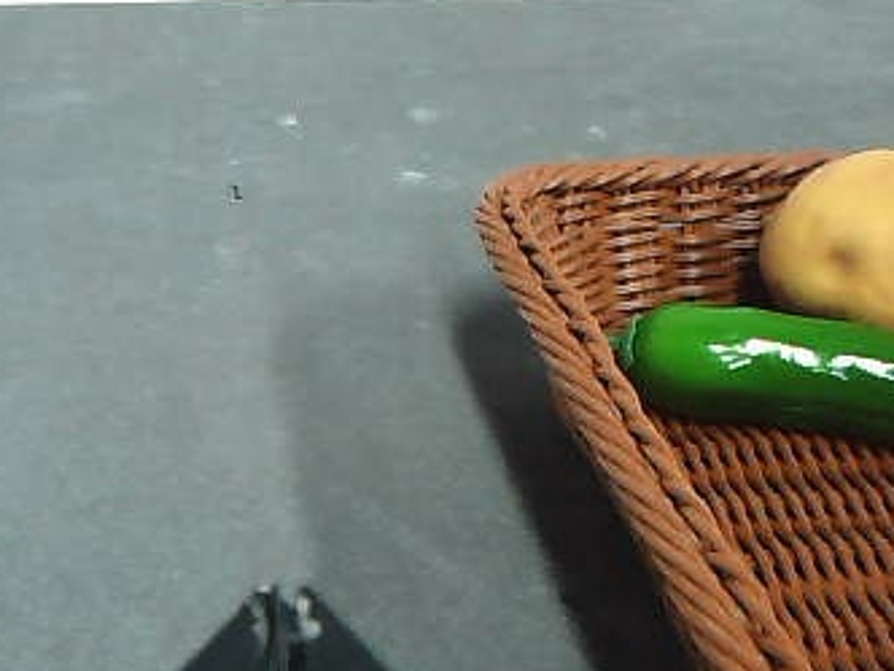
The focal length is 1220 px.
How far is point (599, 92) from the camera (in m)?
0.600
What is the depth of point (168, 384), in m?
0.384
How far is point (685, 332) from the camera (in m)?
0.337
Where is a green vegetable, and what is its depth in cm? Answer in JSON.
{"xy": [704, 365], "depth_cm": 33.2}
